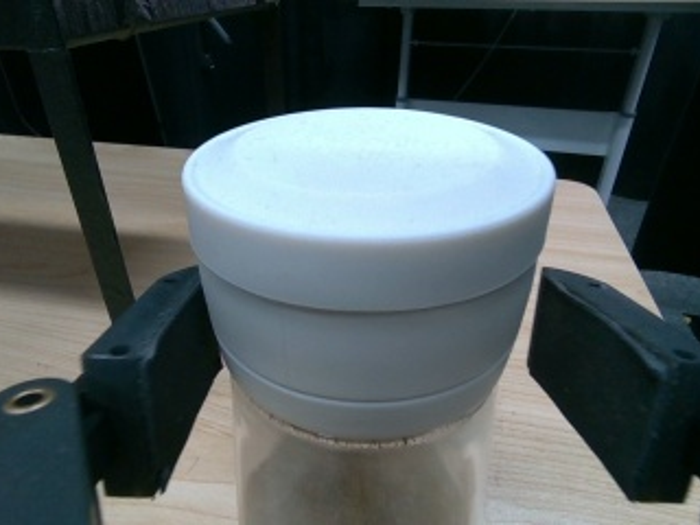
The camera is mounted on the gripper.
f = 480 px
**How far off is the spot at (609, 77) from whoever took this picture?
[a] 16.3 centimeters
[b] 158.6 centimeters
[c] 34.8 centimeters
[d] 74.3 centimeters**
b

**Please tell me the depth of the spot at (38, 191) as seen from the camera.
[a] 54.1 centimeters
[b] 33.2 centimeters**
b

**The spot at (71, 333) — depth?
[a] 20.2 centimeters
[b] 9.2 centimeters**
a

**How far does the spot at (27, 40) lie from the point of view of this shot?
[a] 11.1 centimeters
[b] 23.8 centimeters**
a

**So which is further, the spot at (502, 79) or the spot at (158, 202)?
[a] the spot at (502, 79)
[b] the spot at (158, 202)**
a

